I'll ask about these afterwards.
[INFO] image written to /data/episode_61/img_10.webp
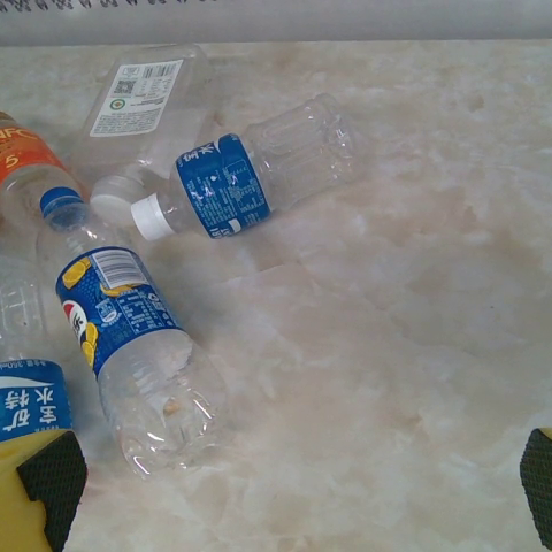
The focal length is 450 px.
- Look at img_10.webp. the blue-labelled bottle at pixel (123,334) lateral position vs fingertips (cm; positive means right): -10
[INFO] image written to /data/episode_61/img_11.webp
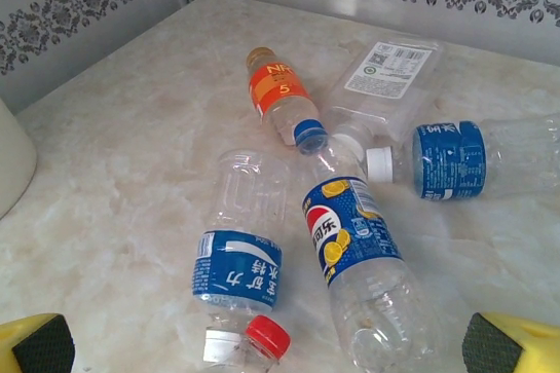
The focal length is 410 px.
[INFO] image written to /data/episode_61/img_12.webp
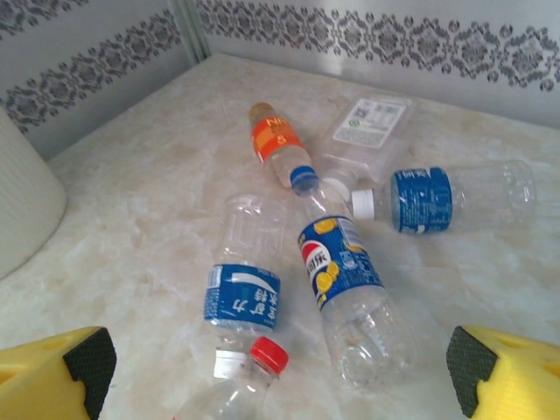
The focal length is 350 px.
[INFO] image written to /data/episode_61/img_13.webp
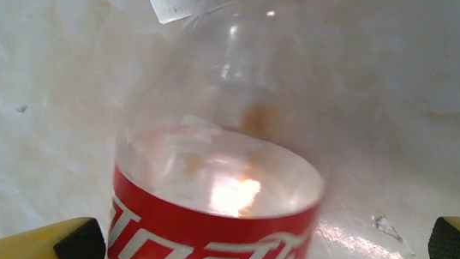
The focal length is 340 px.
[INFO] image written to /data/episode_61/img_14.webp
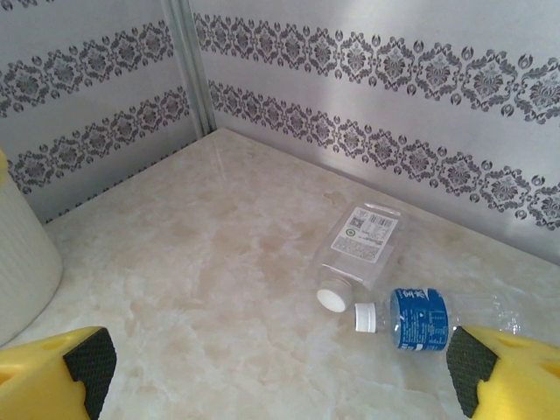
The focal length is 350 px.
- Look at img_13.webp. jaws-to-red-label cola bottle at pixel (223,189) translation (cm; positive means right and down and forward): (-1, -2, +0)
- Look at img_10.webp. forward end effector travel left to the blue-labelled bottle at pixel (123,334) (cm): 14
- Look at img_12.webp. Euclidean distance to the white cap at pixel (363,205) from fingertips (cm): 26
